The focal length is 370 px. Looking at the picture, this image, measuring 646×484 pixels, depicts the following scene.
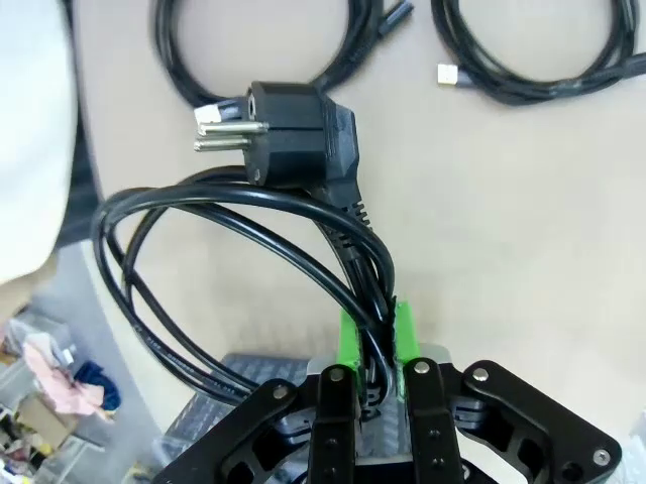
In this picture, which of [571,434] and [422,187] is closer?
[571,434]

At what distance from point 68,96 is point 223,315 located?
252 mm

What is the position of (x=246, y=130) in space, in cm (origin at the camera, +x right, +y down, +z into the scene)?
(-2.3, -3.5, 10.5)

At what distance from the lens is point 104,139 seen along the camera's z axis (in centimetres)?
28.1

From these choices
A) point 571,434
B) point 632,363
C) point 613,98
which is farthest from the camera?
point 632,363

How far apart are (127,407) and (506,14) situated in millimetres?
2742

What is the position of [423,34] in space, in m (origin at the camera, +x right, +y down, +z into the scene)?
(0.065, -0.140, 0.207)

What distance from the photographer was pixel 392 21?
197mm

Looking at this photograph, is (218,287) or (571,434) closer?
(571,434)

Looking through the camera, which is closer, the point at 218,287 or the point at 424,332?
the point at 424,332

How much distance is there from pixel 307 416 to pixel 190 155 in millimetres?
237

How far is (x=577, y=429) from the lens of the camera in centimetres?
7.0

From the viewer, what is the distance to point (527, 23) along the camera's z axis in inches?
7.40

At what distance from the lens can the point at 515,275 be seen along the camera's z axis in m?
0.27

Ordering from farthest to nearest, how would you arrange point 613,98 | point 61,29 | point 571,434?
point 61,29, point 613,98, point 571,434

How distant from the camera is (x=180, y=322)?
353 millimetres

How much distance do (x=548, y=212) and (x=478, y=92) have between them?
0.341 ft

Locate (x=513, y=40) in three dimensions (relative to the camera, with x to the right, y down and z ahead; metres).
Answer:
(0.127, -0.139, 0.196)

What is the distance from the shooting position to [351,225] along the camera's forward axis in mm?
118

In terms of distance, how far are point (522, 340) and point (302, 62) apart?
0.29m

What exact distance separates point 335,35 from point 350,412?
22.5 cm

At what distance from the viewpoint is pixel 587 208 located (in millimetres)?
231

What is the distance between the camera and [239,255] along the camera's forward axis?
305mm
